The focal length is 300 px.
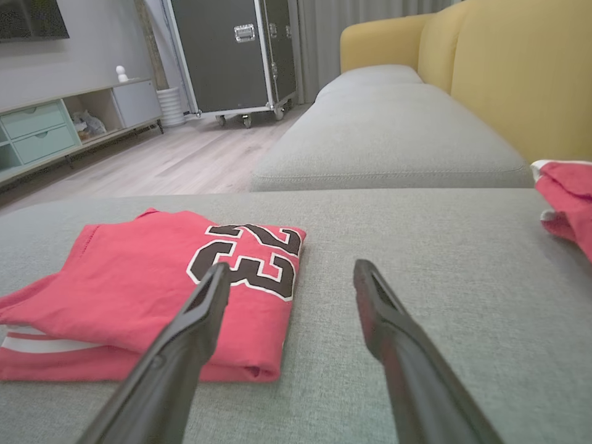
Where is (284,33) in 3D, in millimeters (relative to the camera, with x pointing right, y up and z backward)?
(-106, 1710, -2877)

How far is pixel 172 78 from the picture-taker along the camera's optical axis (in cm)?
343.3

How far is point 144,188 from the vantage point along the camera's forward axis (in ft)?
5.50

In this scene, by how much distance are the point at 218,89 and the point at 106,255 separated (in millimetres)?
2655

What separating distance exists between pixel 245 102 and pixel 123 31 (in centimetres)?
149.3

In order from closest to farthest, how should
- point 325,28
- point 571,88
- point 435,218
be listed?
1. point 435,218
2. point 571,88
3. point 325,28

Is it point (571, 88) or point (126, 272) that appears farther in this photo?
point (571, 88)

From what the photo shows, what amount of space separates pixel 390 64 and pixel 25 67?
262.9cm

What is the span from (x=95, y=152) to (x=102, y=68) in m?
0.74

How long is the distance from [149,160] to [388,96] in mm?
1737

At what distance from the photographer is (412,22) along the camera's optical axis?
7.620ft

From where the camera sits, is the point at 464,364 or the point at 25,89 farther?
the point at 25,89

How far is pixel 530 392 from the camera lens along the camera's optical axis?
0.15 m

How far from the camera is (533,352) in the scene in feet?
0.56

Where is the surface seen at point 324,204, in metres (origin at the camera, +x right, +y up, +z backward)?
(0.035, 0.021, -0.374)

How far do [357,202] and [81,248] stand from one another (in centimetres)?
29.4

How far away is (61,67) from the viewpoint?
233.6cm

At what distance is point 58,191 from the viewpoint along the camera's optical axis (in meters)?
1.82

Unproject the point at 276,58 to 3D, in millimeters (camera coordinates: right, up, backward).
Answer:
(-166, 1367, -2650)

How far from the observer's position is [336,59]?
330.9cm

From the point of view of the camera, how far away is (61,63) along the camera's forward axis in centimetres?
233.7

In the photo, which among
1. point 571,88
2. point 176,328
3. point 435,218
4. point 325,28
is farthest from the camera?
point 325,28

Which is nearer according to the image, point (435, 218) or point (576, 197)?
point (576, 197)
